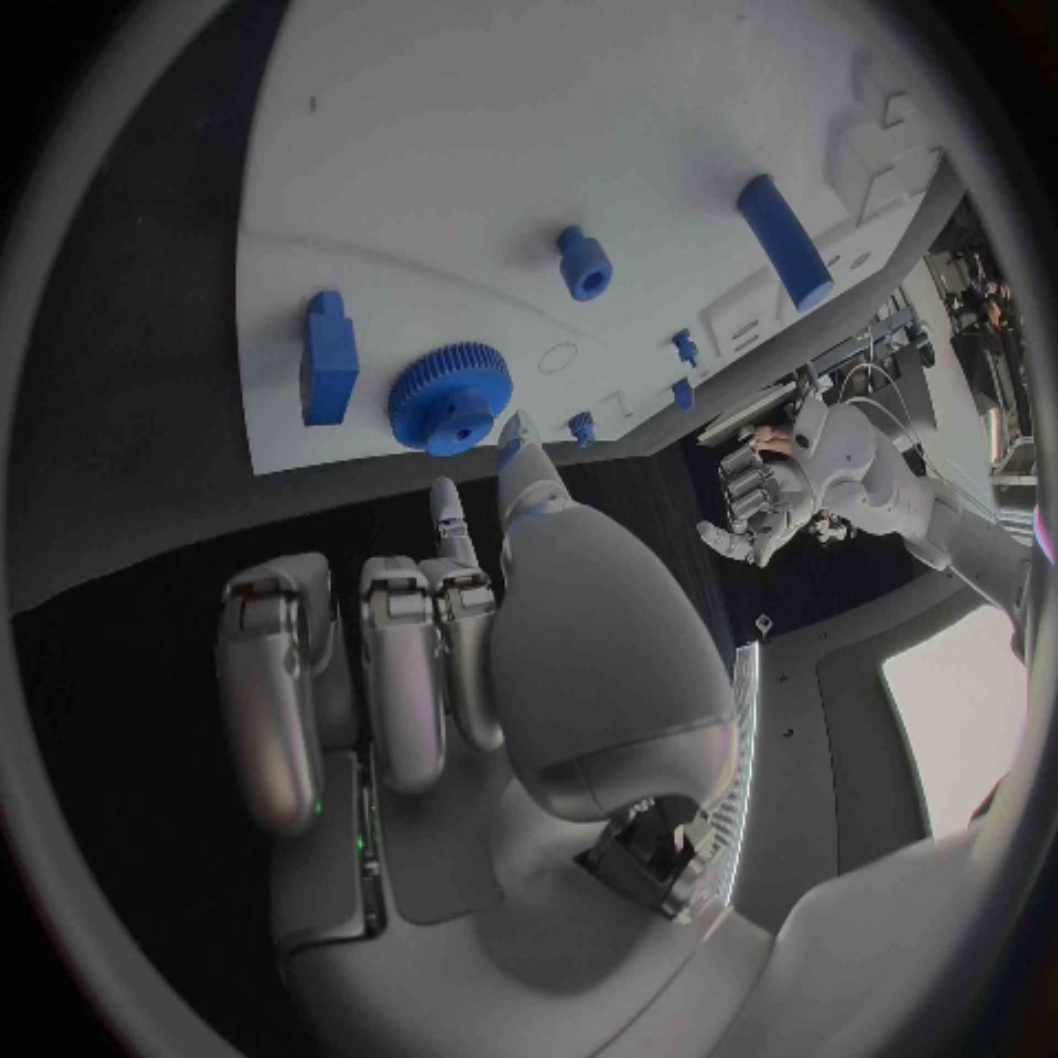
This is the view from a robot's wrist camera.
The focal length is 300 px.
Determine the physical width of the blue gear near 450,397.

About 5.5 cm across.

Compute the norm of the vector from the blue cylinder near 585,270 to the blue gear near 450,397.

Around 7.3 cm, point to point.

Compare the depth of the blue cylinder near 585,270 and the blue gear near 450,397; which is closer to the camera?

The blue cylinder is closer to the camera.

